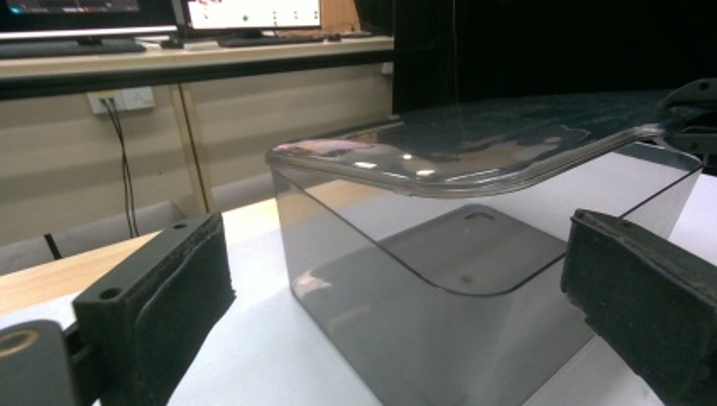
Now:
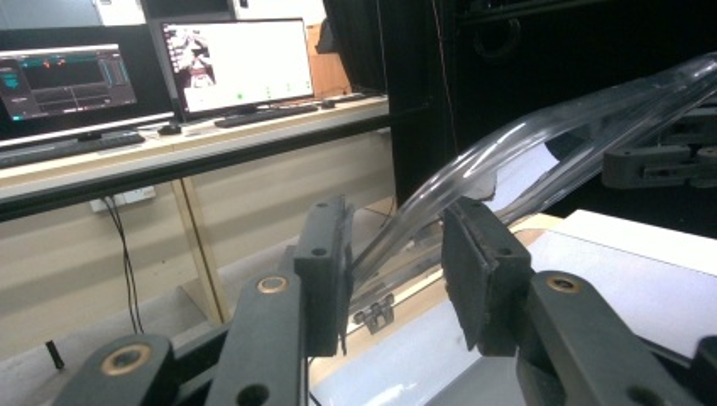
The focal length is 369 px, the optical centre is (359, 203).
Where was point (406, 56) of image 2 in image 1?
out of view
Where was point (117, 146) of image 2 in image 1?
[118, 52]
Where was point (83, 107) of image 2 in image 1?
[84, 8]
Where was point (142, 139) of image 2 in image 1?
[144, 49]
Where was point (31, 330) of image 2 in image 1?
[31, 221]
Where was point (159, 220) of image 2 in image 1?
[158, 132]
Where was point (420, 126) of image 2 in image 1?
[423, 66]
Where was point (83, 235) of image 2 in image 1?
[83, 136]
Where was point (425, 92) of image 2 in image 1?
[432, 31]
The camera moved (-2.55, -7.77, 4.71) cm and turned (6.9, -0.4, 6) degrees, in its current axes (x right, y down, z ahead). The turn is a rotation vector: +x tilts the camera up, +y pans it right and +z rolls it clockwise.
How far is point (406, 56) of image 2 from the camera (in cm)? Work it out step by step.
Same point in image 1: out of view, so can't triangulate
Depth by eye ≈ 129.2 cm
